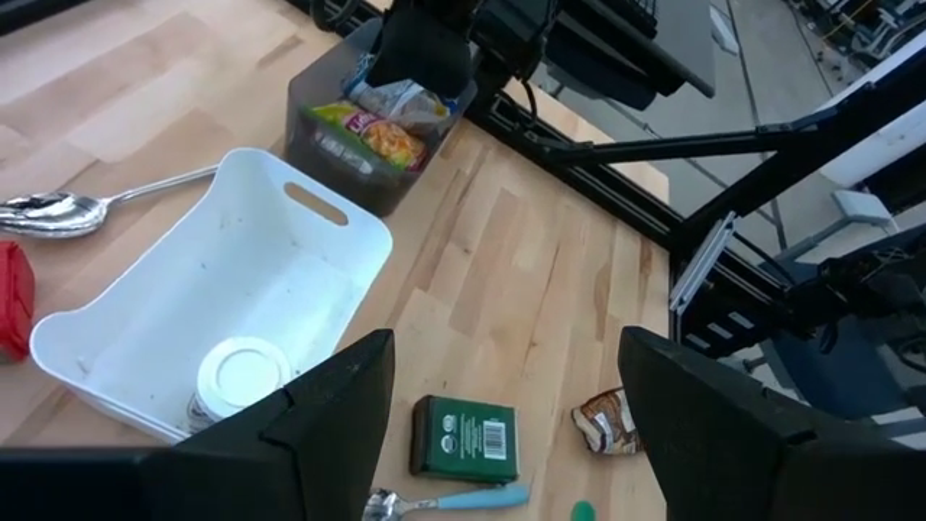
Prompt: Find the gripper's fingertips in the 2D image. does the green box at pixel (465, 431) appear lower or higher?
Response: lower

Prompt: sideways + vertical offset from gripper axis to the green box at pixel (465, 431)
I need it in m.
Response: left: 0.012 meters and down: 0.194 meters

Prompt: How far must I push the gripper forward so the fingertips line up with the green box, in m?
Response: ~0.205 meters

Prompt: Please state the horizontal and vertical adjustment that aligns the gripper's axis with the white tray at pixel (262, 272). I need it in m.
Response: left: 0.180 meters and down: 0.082 meters

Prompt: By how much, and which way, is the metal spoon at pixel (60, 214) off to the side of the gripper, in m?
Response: left: 0.296 meters

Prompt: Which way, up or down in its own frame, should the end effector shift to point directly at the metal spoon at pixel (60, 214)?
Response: down

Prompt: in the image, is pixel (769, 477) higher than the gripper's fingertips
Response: no

